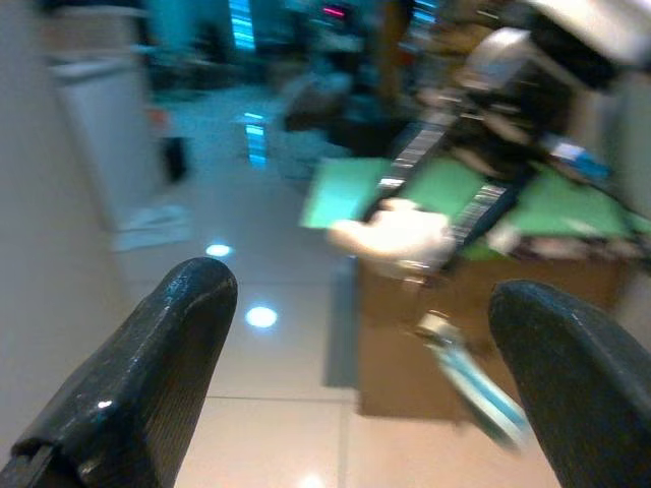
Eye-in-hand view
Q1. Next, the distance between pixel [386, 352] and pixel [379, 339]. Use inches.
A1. That's roughly 1.4 inches.

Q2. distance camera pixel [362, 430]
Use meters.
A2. Somewhere near 0.977 meters.

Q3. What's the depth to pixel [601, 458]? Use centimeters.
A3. Its depth is about 6.6 centimeters.

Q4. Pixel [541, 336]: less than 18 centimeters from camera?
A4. yes

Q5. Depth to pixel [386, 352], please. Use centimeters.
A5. The camera is 87.5 centimeters from pixel [386, 352].

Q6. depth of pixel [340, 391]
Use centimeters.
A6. I'd estimate 106.7 centimeters.

